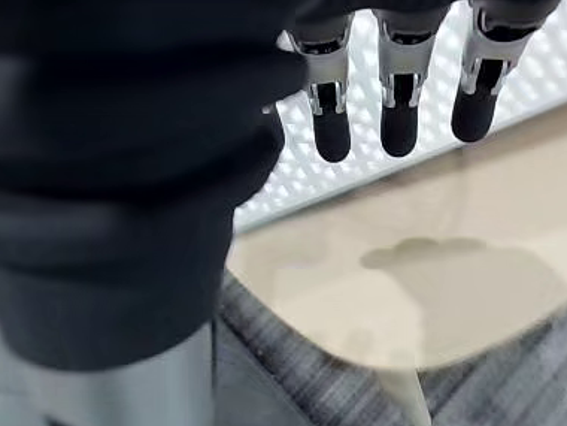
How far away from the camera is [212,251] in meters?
0.068

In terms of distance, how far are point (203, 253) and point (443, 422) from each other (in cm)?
66.6

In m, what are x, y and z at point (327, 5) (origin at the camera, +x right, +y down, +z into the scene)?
(0.009, -0.040, 0.091)

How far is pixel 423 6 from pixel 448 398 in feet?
2.140

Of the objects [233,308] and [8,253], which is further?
[233,308]

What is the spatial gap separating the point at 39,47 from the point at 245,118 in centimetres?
2.3

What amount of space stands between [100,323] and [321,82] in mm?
106

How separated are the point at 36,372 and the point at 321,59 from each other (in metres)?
0.104

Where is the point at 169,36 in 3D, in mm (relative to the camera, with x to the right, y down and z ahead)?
(-12, -18, 51)

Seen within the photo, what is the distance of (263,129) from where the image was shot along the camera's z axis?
6.6cm

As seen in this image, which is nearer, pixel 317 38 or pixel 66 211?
pixel 66 211

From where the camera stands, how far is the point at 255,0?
54 millimetres

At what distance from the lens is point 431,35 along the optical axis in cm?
12.6

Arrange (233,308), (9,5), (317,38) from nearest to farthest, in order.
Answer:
(9,5) < (317,38) < (233,308)

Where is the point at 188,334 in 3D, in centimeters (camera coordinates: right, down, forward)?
(-1.4, 1.8, 7.3)

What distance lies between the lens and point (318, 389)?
71.2 centimetres

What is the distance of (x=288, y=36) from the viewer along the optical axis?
0.423 ft

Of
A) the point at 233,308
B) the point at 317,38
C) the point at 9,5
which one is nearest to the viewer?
the point at 9,5

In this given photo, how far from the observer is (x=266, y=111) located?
2.63 inches

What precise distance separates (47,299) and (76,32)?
3.4 centimetres

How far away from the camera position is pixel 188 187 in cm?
6.0

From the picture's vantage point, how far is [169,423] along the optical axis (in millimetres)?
80

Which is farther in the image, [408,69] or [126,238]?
[408,69]
